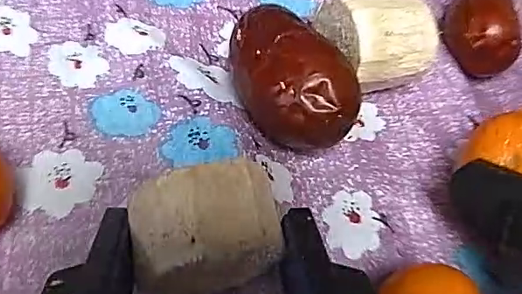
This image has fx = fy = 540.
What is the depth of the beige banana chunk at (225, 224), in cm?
11.3
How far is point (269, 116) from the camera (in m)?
0.15
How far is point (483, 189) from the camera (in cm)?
12.7
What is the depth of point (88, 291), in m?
0.09
